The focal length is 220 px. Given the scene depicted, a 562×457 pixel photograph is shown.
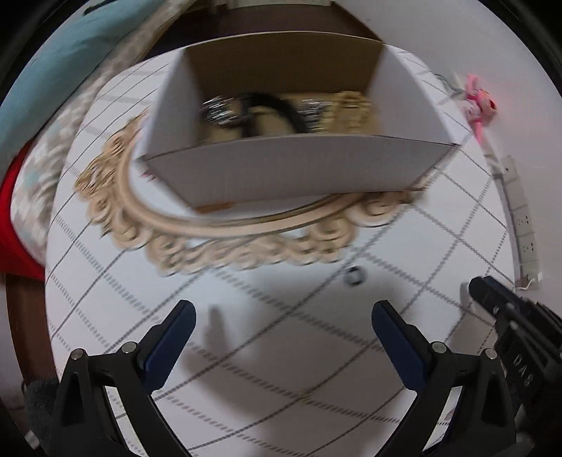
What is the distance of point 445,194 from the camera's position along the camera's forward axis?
0.159 meters

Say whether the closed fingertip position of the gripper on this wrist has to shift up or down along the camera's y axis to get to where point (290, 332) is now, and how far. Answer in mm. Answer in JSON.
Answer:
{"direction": "down", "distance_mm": 28}

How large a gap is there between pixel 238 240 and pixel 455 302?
19.1 cm

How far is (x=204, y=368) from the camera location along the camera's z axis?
12.7 cm

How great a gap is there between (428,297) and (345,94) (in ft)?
0.650

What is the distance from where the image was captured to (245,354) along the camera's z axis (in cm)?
13.1

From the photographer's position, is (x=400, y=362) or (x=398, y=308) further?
(x=398, y=308)

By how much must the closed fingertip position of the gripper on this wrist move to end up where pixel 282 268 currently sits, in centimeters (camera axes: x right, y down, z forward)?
(0.0, -1.5, 1.3)

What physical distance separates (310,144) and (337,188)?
0.058 m

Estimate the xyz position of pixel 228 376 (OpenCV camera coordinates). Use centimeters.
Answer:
(-3.8, 9.7, 12.7)

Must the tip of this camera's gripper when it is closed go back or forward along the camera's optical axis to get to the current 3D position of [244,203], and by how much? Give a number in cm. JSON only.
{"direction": "forward", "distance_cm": 2.3}

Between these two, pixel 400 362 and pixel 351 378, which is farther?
pixel 351 378

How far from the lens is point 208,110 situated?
0.537 feet

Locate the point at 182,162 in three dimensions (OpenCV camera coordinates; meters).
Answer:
(-0.049, -0.037, 0.093)

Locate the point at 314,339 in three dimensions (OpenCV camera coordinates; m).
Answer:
(0.022, 0.068, 0.134)

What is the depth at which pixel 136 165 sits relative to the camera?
16.1cm

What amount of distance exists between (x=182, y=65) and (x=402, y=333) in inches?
8.55

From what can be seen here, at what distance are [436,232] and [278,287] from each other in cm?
14.1

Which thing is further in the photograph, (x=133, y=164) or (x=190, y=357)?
(x=133, y=164)

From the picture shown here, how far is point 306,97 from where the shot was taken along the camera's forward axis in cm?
17.3

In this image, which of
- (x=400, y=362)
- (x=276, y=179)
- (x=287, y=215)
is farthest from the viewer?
(x=287, y=215)

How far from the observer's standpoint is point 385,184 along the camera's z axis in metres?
0.143

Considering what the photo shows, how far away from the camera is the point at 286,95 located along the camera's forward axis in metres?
0.174

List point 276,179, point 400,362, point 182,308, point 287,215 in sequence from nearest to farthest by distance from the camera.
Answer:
point 400,362
point 182,308
point 276,179
point 287,215

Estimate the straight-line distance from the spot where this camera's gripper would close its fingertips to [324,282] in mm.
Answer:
31

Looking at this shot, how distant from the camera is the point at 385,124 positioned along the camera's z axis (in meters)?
0.161

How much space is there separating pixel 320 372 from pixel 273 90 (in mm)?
241
